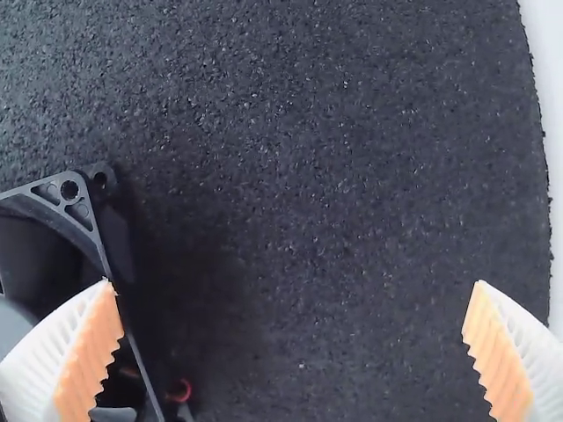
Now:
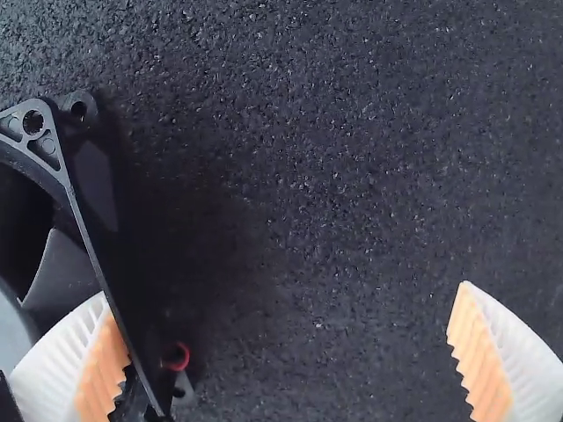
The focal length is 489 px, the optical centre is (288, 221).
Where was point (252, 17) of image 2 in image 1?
[246, 105]
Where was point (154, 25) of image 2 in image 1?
[164, 109]
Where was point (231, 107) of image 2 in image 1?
[229, 183]
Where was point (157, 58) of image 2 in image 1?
[166, 138]
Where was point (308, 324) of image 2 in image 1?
[292, 365]
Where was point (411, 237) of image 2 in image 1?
[380, 291]
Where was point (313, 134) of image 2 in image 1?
[297, 205]
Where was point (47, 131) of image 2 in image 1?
[82, 198]
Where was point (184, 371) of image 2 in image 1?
[186, 403]
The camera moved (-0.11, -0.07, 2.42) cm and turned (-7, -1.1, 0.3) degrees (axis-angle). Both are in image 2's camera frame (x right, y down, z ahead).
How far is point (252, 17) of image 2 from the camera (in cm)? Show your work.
In image 1: (246, 105)
Lens distortion: too large to triangulate
Depth: about 10.6 cm
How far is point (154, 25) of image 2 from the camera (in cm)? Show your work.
In image 1: (164, 109)
Lens distortion: too large to triangulate
Depth: about 10.5 cm
